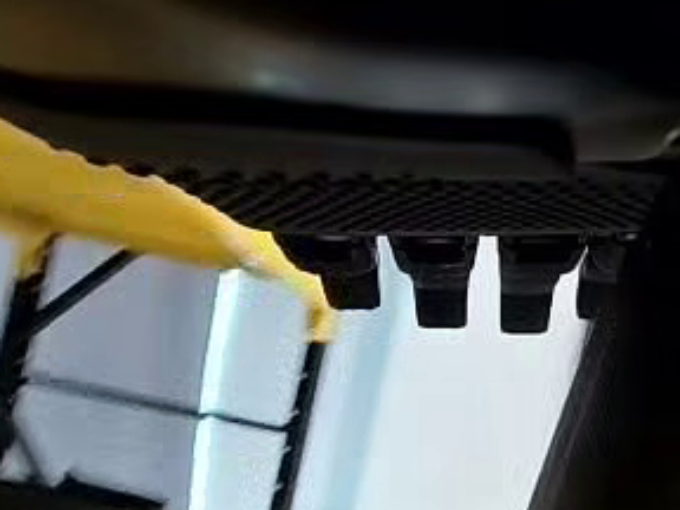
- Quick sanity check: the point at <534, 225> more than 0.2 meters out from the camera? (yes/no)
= no
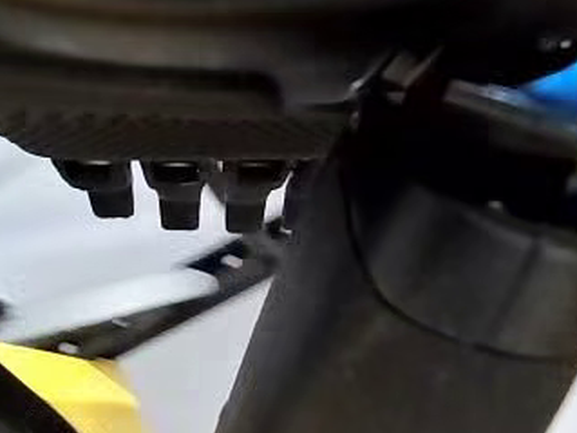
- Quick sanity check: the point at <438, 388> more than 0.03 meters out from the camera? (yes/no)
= yes
